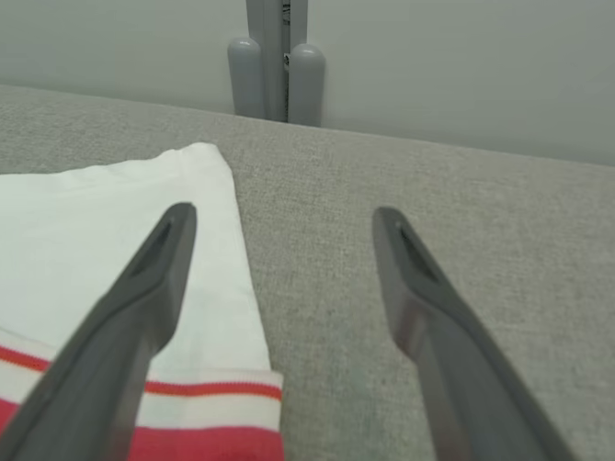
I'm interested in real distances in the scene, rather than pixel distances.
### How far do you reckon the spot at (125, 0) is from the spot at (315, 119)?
0.247 metres

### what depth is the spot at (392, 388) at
0.149 metres

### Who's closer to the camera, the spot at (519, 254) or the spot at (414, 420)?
The spot at (414, 420)

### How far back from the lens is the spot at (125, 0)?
0.454 metres

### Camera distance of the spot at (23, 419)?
0.060 metres

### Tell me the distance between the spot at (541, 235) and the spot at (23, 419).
0.199 metres

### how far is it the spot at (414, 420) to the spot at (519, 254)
0.087 metres

